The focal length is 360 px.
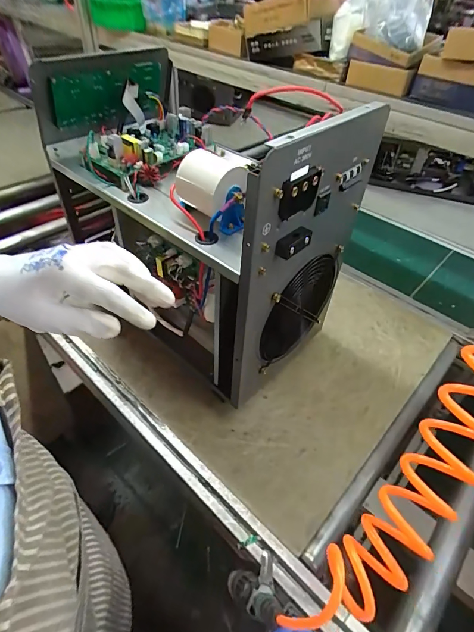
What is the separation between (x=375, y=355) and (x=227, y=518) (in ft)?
1.46

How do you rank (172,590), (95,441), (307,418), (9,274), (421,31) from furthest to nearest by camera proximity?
(95,441)
(172,590)
(421,31)
(307,418)
(9,274)

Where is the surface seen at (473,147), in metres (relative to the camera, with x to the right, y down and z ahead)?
(0.457, -0.326, 0.699)

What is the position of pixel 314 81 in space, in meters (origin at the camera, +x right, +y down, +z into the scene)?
(0.189, -0.571, 0.880)

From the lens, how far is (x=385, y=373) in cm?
73.4

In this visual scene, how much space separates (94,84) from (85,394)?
1.08 metres

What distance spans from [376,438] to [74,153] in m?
0.73

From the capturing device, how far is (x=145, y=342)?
29.50 inches

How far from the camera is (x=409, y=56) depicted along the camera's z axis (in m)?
0.74

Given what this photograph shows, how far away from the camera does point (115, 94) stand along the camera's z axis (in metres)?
0.64

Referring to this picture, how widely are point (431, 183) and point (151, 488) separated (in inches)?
60.55

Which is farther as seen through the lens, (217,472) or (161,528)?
(161,528)

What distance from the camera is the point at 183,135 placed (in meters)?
0.65

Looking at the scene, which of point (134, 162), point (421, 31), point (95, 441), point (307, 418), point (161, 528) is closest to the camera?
point (134, 162)

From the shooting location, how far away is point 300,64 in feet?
2.84

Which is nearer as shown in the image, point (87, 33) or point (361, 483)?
point (361, 483)

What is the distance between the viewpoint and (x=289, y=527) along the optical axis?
0.53 meters

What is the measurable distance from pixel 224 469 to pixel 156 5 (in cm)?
138.3

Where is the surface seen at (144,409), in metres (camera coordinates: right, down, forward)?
(-0.168, 0.170, 0.660)

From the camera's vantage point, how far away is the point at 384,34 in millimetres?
807

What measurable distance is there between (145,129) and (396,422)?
2.300 feet

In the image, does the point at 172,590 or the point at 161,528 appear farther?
the point at 161,528

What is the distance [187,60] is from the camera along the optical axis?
113.4 cm
